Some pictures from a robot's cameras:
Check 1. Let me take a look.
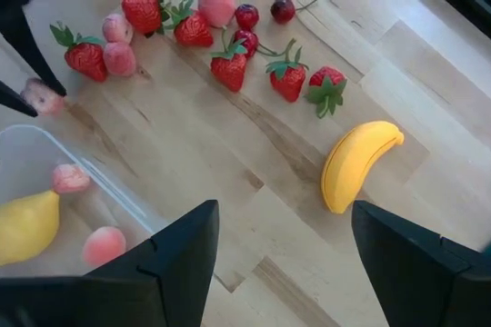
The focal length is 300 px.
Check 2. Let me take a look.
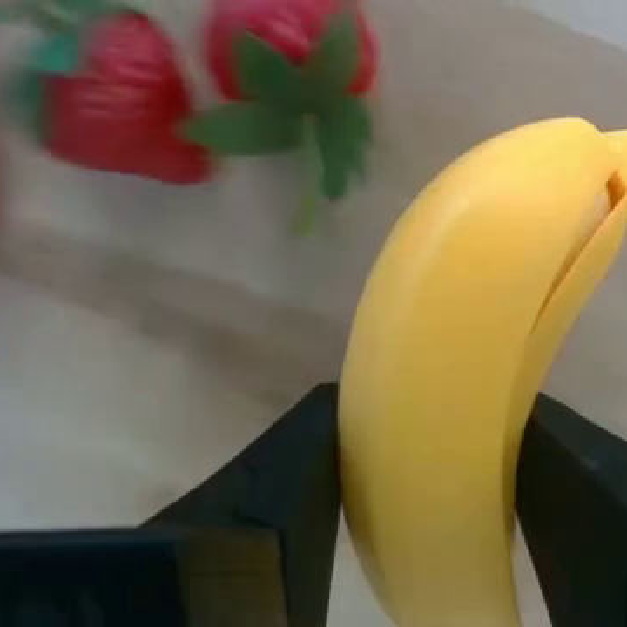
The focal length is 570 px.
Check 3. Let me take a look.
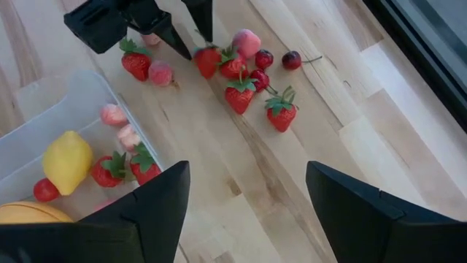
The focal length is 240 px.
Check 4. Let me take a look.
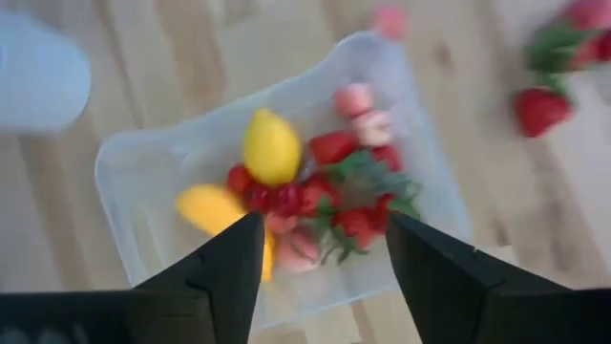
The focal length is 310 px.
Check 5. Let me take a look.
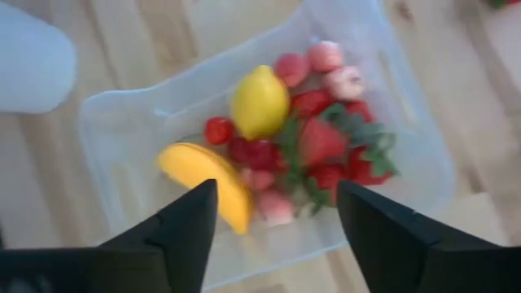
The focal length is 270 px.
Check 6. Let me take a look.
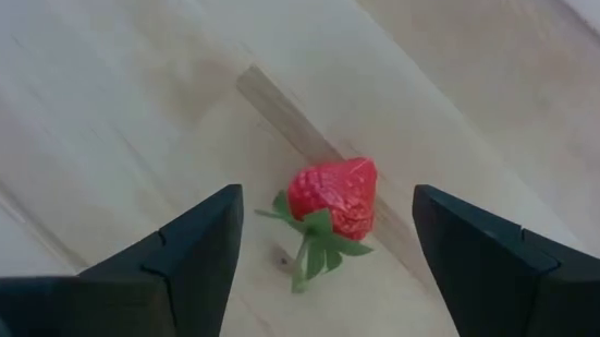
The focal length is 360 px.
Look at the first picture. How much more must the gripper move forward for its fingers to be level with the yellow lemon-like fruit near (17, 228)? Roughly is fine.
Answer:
8 cm
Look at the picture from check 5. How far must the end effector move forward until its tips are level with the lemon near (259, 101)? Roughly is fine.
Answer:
9 cm
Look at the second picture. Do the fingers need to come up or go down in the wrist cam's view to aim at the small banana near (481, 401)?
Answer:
up
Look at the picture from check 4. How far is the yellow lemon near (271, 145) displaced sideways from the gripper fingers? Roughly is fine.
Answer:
3 cm to the left
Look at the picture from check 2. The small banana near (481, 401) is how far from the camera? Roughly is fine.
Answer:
8 cm
